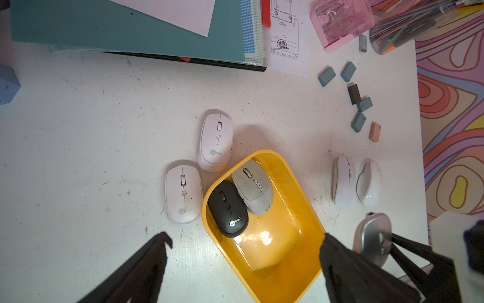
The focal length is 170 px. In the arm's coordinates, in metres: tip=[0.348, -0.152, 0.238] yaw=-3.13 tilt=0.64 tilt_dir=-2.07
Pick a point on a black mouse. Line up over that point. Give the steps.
Black mouse: pixel (227, 210)
Going straight down, the gripper lands at: (201, 191)
Gap right in the image ~ 0.045 m
Gap up in the image ~ -0.033 m
Image right, in the arm's axes = (cos(yaw), sin(yaw)) = (cos(-3.13), sin(-3.13)) = (-1.000, -0.012)
Image up, in the arm's axes = (-sin(yaw), cos(yaw)) = (0.012, -1.000)
Move = gap right * image right + gap up * image up = 0.045 * (-1.000, -0.012) + (-0.033) * (0.012, -1.000) = (-0.045, 0.032) m
Target = tip + move = (0.348, -0.152) + (-0.045, 0.032) = (0.303, -0.120) m
Distance to move = sqrt((-0.045)**2 + 0.032**2) = 0.055 m
Lined up to begin with (within 0.02 m)? 0.055 >= 0.02, so no
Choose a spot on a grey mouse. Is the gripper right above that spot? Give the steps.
Grey mouse: pixel (252, 187)
Going straight down, the gripper lands at: (201, 191)
Gap right in the image ~ 0.084 m
Gap up in the image ~ 0.005 m
Image right, in the arm's axes = (cos(yaw), sin(yaw)) = (cos(-3.13), sin(-3.13)) = (-1.000, -0.012)
Image up, in the arm's axes = (-sin(yaw), cos(yaw)) = (0.012, -1.000)
Move = gap right * image right + gap up * image up = 0.084 * (-1.000, -0.012) + 0.005 * (0.012, -1.000) = (-0.084, -0.006) m
Target = tip + move = (0.348, -0.152) + (-0.084, -0.006) = (0.264, -0.158) m
Distance to move = sqrt((-0.084)**2 + (-0.006)**2) = 0.084 m
Lined up (within 0.02 m)? 0.084 >= 0.02, so no
